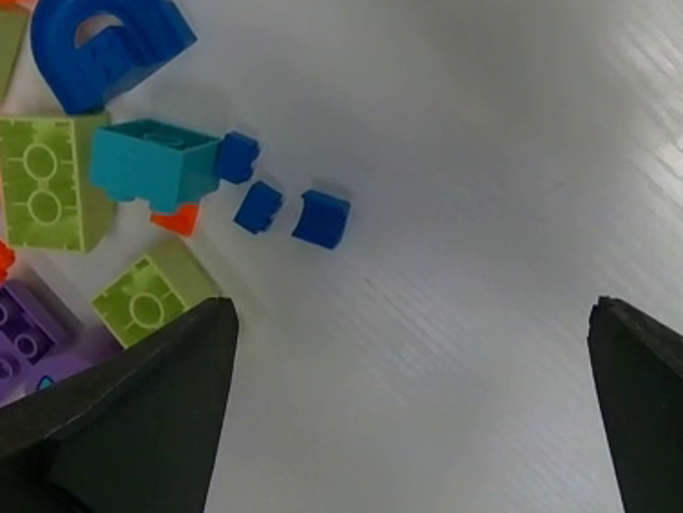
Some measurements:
* **camera-to-surface at x=520, y=222 distance:** 23.4 centimeters
* **distance camera to the surface at x=663, y=158:** 21.5 centimeters
* **range to the surface at x=589, y=435:** 24.8 centimeters
* **z offset the surface at x=307, y=345 from the surface at x=178, y=464:** 15.1 centimeters
* **range to the surface at x=145, y=272:** 25.9 centimeters
* **lens-to-surface at x=669, y=187 distance:** 21.7 centimeters
* **straight-line distance the surface at x=145, y=272 to the surface at x=589, y=435:** 16.6 centimeters
